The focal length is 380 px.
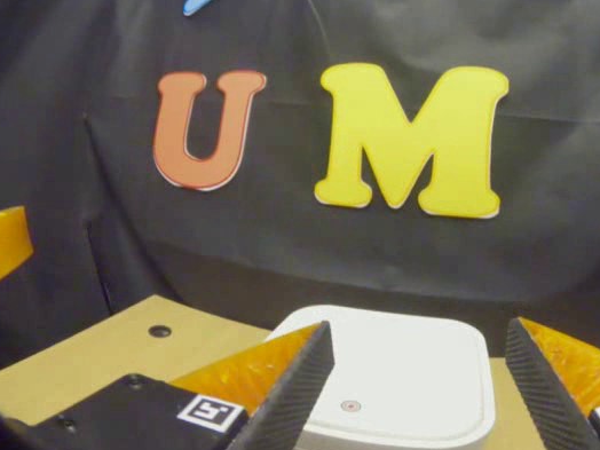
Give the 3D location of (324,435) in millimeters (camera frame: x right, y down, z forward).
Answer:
(4, 180, 242)

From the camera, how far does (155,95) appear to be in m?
0.82

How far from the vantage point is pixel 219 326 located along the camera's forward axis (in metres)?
0.85

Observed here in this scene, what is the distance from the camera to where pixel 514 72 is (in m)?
0.51

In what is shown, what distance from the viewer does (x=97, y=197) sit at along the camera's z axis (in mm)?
949

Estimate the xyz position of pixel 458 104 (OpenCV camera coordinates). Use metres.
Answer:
(0.261, -0.233, 0.565)

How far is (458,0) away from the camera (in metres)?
0.54

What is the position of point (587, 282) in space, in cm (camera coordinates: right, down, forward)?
(49.6, 13.2, 51.7)

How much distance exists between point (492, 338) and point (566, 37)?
66.2 centimetres

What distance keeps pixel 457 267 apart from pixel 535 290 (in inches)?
6.02

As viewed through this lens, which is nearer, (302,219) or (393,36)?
(393,36)

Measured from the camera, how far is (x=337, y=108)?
66.5cm

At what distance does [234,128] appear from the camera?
30.40 inches

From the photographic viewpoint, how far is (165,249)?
0.91 metres

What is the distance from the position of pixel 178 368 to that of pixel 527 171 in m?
0.78

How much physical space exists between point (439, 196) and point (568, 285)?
305 millimetres

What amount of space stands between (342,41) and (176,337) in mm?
790

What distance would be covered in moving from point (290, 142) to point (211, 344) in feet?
1.68

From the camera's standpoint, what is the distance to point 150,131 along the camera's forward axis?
0.84 meters

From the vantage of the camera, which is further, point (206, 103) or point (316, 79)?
point (206, 103)
